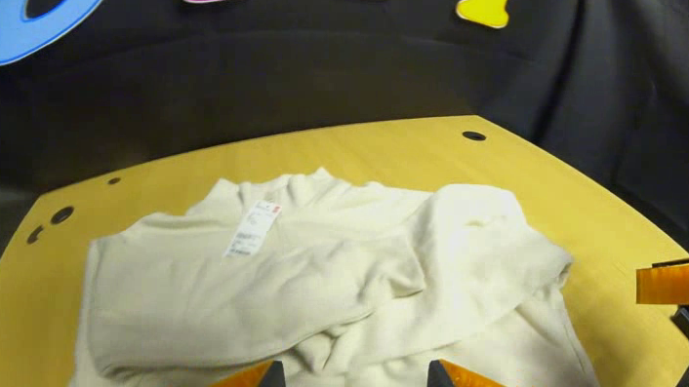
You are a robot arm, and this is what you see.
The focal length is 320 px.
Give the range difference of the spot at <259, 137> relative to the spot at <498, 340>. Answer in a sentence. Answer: Subtracting the depth of the spot at <498, 340> from that of the spot at <259, 137> gives 405 mm.
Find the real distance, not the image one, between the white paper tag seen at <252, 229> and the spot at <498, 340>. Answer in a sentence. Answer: distance from the white paper tag seen at <252, 229> to the spot at <498, 340> is roughly 293 mm
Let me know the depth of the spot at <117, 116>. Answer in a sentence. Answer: In this image, the depth of the spot at <117, 116> is roughly 438 mm.
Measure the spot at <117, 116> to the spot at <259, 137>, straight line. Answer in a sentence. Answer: Going straight from the spot at <117, 116> to the spot at <259, 137> covers 294 mm.
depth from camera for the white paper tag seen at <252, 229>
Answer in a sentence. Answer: Measured from the camera, the white paper tag seen at <252, 229> is 356 mm away.
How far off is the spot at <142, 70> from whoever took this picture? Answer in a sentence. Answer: From where the picture was taken, the spot at <142, 70> is about 398 mm away.
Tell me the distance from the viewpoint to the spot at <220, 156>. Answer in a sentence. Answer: The z-distance from the camera to the spot at <220, 156> is 559 mm.
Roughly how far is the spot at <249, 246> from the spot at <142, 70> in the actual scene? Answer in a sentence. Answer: The vector from the spot at <249, 246> to the spot at <142, 70> has a length of 384 mm.
